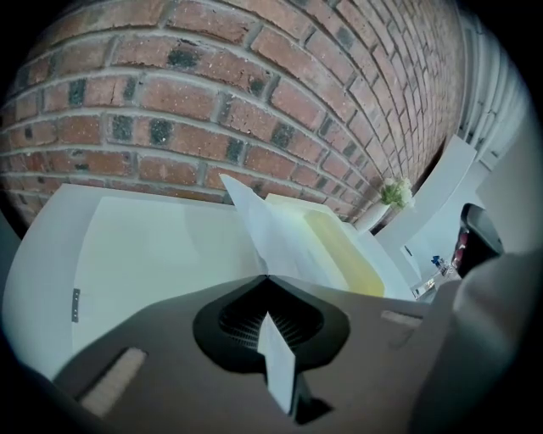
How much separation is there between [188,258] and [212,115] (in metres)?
0.204

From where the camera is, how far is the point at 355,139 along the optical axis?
258 mm

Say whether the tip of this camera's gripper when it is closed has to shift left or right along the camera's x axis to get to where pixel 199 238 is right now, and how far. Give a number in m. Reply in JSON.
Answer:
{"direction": "left", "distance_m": 0.113}

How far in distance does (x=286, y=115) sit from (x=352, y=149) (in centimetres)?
21.3

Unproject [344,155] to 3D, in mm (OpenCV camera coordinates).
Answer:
(193, -154, 286)

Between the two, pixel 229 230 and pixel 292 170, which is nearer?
pixel 229 230

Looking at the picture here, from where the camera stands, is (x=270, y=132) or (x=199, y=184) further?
(x=199, y=184)

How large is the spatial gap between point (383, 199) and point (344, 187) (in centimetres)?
25.1

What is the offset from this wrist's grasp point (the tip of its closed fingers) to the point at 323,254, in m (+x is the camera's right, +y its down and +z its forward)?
(0.124, 0.044, 0.178)

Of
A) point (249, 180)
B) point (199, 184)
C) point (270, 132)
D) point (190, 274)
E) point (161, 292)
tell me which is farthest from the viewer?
point (249, 180)

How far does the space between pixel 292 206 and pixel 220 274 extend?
8.12 inches

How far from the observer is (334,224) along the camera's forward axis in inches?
12.71

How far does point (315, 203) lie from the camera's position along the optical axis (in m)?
0.355

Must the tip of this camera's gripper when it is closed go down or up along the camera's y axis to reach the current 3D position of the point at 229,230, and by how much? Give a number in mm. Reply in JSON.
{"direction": "up", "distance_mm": 25}

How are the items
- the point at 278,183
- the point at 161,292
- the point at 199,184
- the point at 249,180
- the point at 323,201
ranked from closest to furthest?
the point at 161,292 → the point at 199,184 → the point at 249,180 → the point at 278,183 → the point at 323,201

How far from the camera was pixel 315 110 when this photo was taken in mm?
186

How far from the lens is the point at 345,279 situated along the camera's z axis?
25.7 cm

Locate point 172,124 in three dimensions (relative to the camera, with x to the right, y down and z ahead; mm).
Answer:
(-138, -130, 133)

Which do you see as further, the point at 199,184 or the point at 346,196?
the point at 346,196

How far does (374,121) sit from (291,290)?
1.372 ft

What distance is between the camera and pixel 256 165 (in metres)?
0.234

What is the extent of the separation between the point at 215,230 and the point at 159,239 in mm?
86

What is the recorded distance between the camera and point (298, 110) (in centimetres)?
17.9

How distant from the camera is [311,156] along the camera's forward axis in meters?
0.259

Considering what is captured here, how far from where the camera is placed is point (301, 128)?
0.206m

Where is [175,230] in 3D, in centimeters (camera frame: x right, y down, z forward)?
(-14.0, 2.4, 16.5)

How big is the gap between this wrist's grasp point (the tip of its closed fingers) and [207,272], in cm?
9.9
